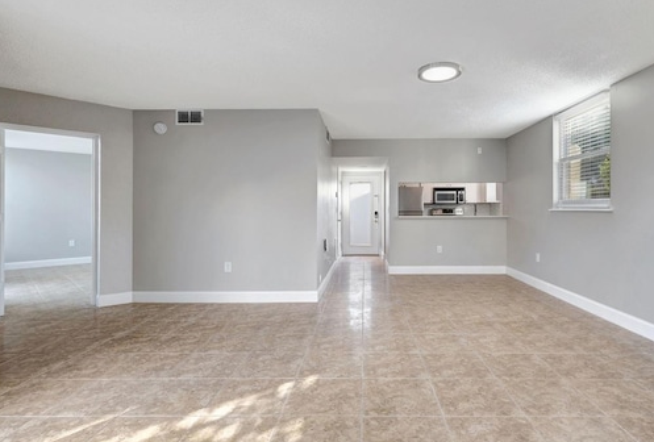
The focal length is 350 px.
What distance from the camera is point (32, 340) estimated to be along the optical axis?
3266 mm

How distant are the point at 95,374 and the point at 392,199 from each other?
15.9 feet

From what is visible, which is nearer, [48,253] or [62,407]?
[62,407]

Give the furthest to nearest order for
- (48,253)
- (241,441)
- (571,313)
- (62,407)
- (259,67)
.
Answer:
(48,253)
(571,313)
(259,67)
(62,407)
(241,441)

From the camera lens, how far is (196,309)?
4106mm

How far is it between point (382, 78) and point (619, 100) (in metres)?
2.29

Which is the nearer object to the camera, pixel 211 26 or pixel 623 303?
pixel 211 26

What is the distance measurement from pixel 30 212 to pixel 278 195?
6351 mm

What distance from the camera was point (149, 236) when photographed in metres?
4.45

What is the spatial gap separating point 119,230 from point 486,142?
573 centimetres

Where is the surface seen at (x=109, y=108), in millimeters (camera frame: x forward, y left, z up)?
(4276, 2575, 1353)

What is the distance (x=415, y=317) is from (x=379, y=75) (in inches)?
95.5

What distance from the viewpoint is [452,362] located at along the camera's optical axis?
100 inches

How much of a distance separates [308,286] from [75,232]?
6486 mm

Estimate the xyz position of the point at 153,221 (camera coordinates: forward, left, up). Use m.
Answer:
(4.44, 2.13, 0.00)

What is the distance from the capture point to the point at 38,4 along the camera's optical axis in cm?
214

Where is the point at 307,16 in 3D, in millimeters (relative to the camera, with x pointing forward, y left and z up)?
(2155, 119, 1286)

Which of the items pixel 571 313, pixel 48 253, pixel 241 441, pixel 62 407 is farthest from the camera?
pixel 48 253

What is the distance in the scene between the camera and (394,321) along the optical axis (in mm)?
3529

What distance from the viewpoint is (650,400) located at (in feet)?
6.44

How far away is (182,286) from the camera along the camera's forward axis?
14.6ft

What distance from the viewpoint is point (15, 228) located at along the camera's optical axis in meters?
7.33

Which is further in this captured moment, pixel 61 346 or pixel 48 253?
pixel 48 253
